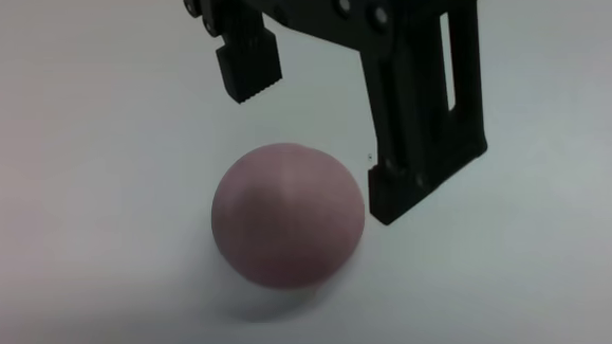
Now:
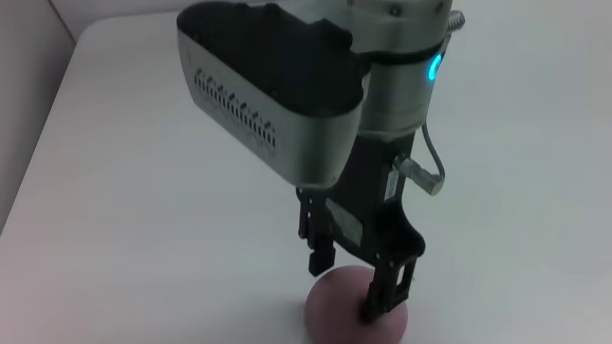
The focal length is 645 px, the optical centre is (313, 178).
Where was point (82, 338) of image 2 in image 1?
out of view
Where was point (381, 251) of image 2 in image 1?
moved
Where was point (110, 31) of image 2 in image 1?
out of view
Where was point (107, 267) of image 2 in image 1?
out of view
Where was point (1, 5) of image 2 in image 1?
out of view
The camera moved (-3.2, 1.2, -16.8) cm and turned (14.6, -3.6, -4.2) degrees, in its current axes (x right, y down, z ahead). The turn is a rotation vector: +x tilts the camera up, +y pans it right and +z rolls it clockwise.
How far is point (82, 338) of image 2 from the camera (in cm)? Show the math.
In image 1: out of view, so can't triangulate
Depth by eye ≈ 56.9 cm
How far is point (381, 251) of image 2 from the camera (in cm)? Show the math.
In image 1: it moved, so can't triangulate
Depth by eye ≈ 40.5 cm
